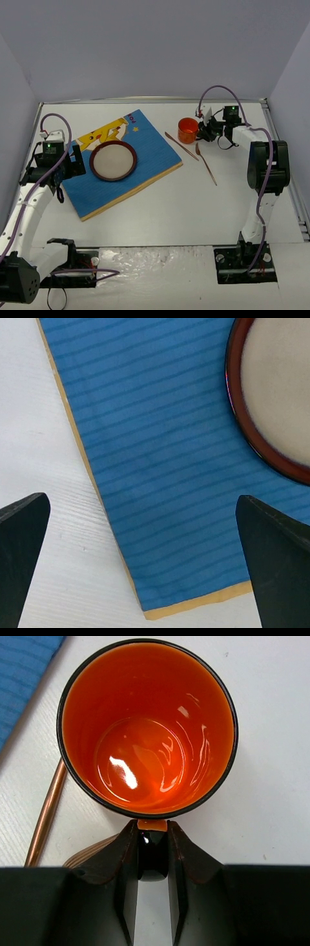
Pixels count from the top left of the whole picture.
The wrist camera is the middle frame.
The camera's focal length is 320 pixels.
Q: tcp to the placemat @ column 142, row 427 along the approach axis, how far
Report lengths in meters. No need to be exact. Answer in a sentence.
A: That'd be 0.12 m.
